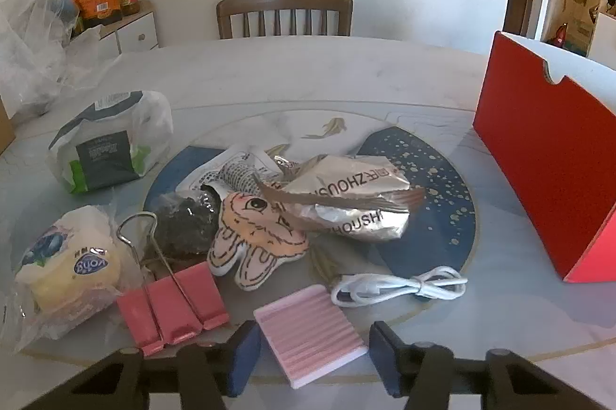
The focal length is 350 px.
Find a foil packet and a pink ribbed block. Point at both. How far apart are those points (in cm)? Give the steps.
Foil packet: pixel (359, 197), depth ≈ 16.1 cm
Pink ribbed block: pixel (309, 335), depth ≈ 13.2 cm
Gap across the image ≈ 6.1 cm
Depth gap = 16.1 - 13.2 = 2.9 cm
Total distance = √(gap across the image² + depth gap²) = √(6.1² + 2.9²) = 6.8 cm
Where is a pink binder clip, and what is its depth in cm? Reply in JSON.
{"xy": [173, 308], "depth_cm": 14.9}
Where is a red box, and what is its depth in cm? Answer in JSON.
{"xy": [611, 200], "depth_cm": 13.3}
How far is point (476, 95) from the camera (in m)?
0.36
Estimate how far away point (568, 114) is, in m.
0.16
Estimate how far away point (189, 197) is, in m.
0.19
